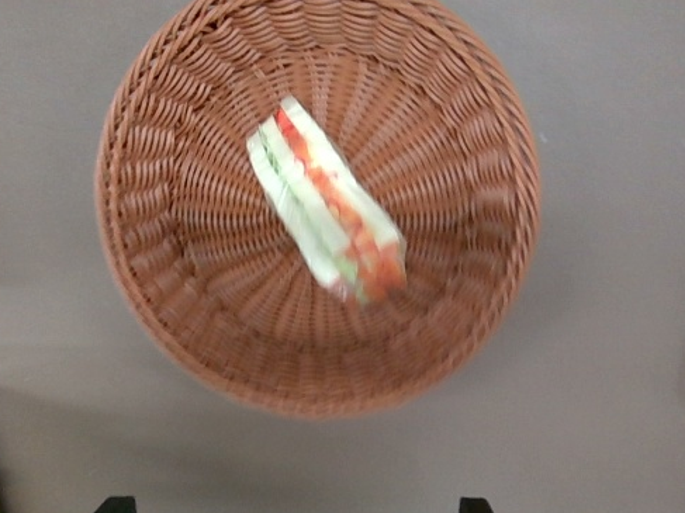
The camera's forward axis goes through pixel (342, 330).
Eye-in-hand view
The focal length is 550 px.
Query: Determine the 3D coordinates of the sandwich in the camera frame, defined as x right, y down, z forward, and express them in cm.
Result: (-1.1, -6.3, 30.7)
